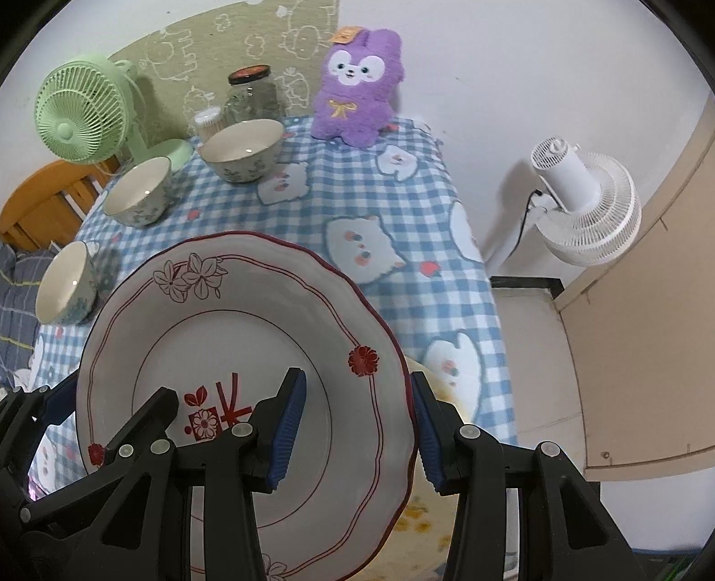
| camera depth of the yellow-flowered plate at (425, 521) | 15 cm |
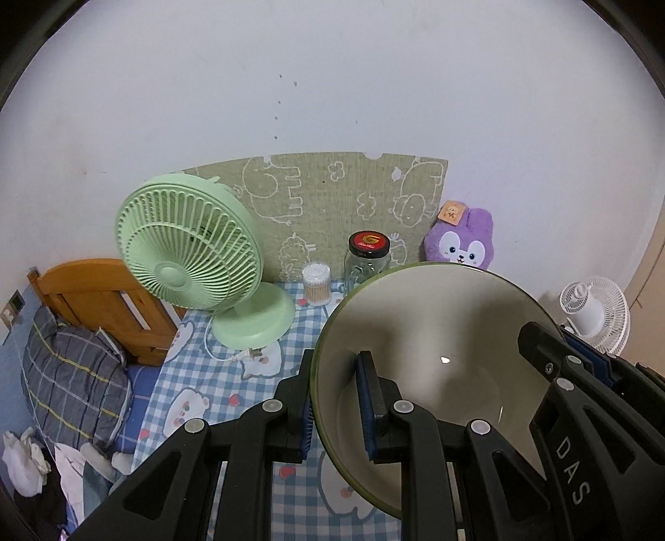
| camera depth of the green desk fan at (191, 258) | 24 cm |
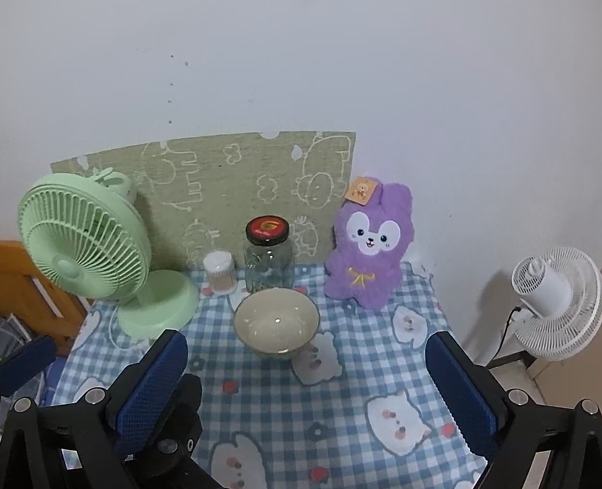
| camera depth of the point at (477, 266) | 65 cm |
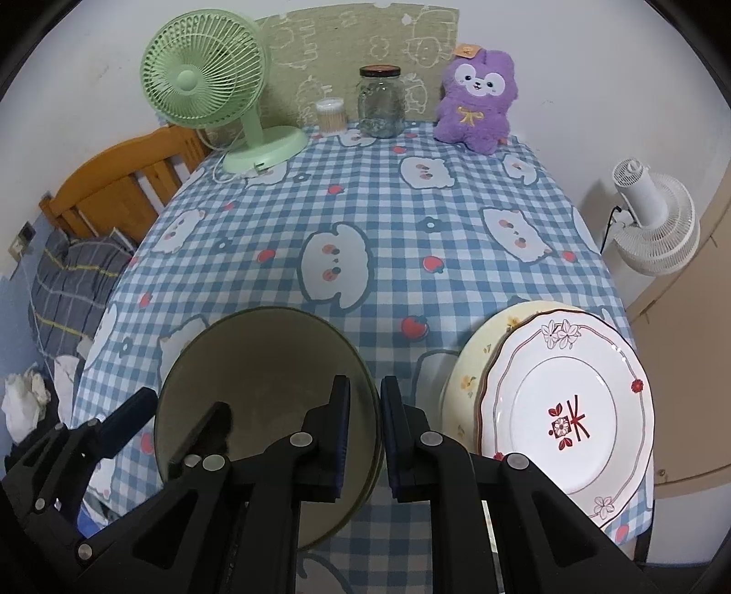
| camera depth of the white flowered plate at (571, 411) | 17 cm |
